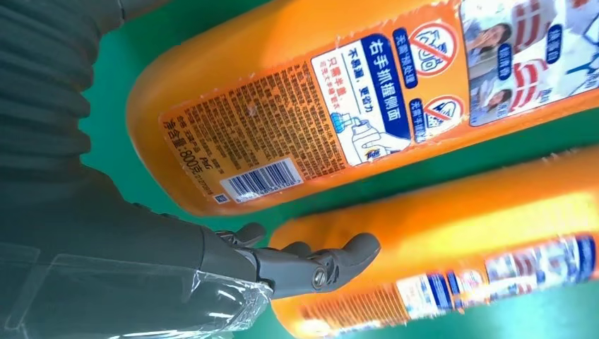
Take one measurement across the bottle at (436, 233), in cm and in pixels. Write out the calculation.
Real size ~ 7.1 cm
Edge pixels: (426, 188), (455, 310)
Apparent size = sqrt((455 - 426)**2 + (310 - 188)**2) = 125 px
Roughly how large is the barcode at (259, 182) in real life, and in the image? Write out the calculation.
Real size ~ 3.2 cm
Edge pixels: (227, 193), (296, 170)
Apparent size = sqrt((296 - 227)**2 + (193 - 170)**2) = 73 px
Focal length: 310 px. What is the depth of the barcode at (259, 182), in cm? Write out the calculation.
Depth = focal length * real size / apparent size = 310 * 3.2 / 73 = 13.6 cm
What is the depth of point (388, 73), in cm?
10.3
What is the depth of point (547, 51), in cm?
9.7
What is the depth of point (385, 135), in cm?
11.6
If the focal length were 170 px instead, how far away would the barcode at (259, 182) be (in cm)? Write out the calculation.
Depth = focal length * real size / apparent size = 170 * 3.2 / 73 = 7.5 cm
